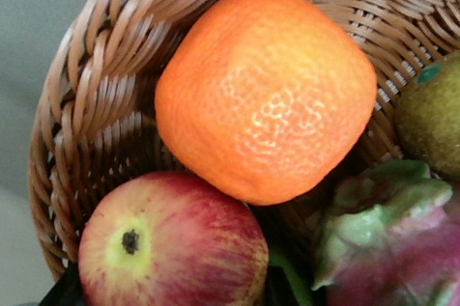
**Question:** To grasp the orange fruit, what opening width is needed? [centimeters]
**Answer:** 6.5 cm

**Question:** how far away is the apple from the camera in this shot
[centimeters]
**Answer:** 11.7 cm

